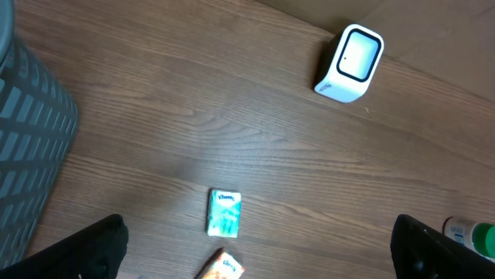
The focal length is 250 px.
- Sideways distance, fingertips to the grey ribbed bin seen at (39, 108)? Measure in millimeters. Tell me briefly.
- Looks like 209 mm left.
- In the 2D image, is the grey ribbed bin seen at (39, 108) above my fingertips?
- Yes.
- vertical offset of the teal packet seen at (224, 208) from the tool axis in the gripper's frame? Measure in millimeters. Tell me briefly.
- You'd move 214 mm down.
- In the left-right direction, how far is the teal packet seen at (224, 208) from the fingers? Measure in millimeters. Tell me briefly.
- 40 mm left, roughly.
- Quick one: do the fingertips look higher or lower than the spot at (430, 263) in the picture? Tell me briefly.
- The fingertips are higher in the picture.
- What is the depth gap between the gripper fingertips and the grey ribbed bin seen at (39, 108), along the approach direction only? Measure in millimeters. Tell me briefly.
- Roughly 165 mm ahead of the tips.
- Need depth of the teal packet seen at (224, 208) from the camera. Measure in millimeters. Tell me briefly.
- That's 418 mm.
